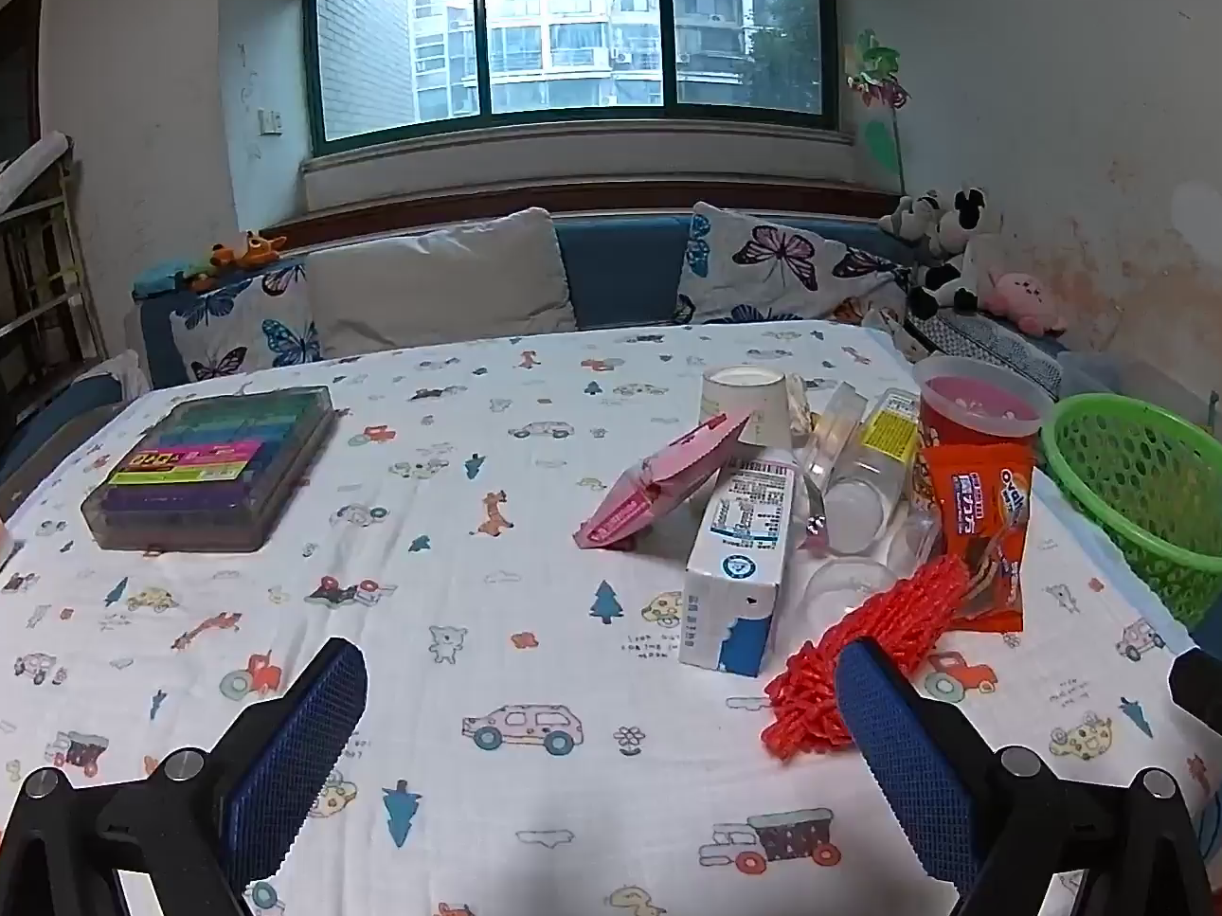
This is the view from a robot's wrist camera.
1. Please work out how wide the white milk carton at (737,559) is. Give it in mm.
40
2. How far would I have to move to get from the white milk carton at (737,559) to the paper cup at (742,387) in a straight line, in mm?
127
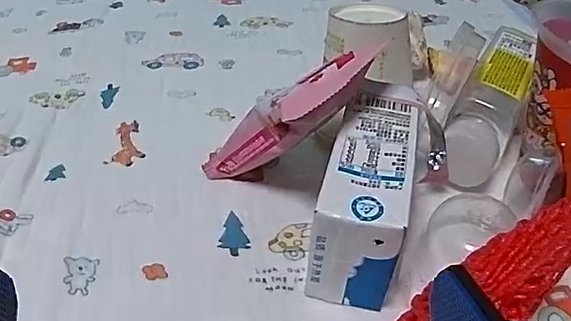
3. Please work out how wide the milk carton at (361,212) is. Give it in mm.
40
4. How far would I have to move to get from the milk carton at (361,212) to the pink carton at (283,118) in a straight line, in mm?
55
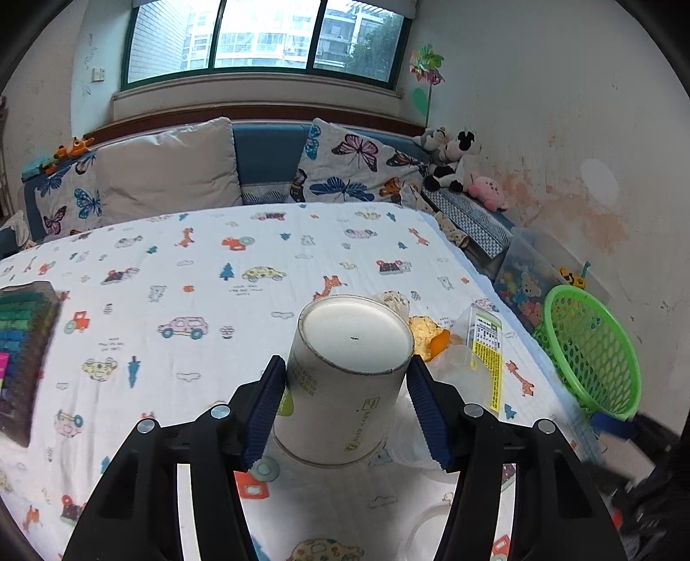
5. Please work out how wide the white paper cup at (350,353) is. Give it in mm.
50
